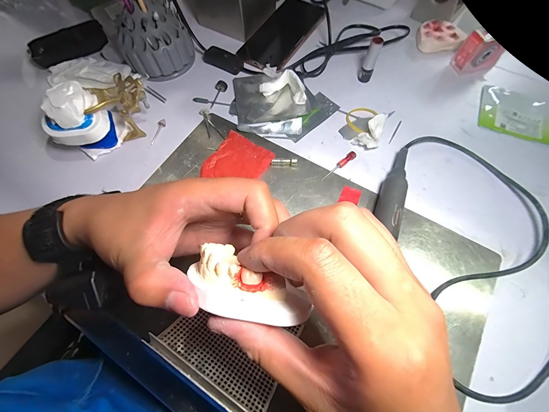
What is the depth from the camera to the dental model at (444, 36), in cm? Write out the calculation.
Opposite edges: (416, 40), (466, 34)
Actual size across the view ≈ 8.2 cm
Size in pixels = √((466 − 416)² + (40 − 34)²) = 50 px
Focal length ≈ 250 px
Distance = focal length × actual size ÷ size in pixels = 250 × 8.2 ÷ 50 = 41.0 cm
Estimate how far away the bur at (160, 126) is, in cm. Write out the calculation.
Opposite edges: (165, 120), (150, 143)
Actual size across the view ≈ 3.9 cm
Size in pixels = √((165 − 150)² + (143 − 120)²) = 27 px
Distance = focal length × actual size ÷ size in pixels = 250 × 3.9 ÷ 27 = 36.1 cm
